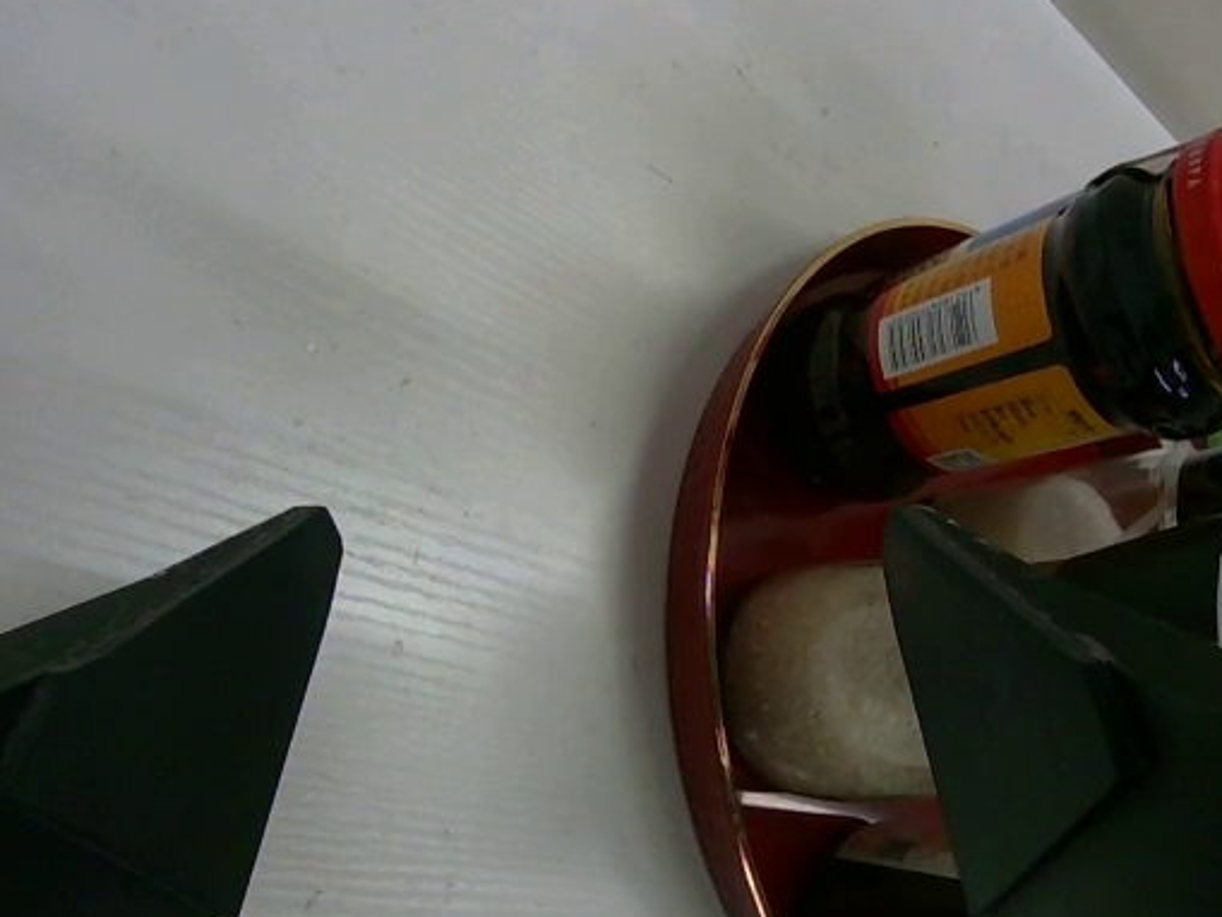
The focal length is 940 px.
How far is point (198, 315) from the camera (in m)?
0.195
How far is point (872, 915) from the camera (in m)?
0.239
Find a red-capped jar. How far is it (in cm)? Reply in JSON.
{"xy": [1163, 303], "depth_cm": 19.8}
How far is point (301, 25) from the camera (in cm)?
22.6
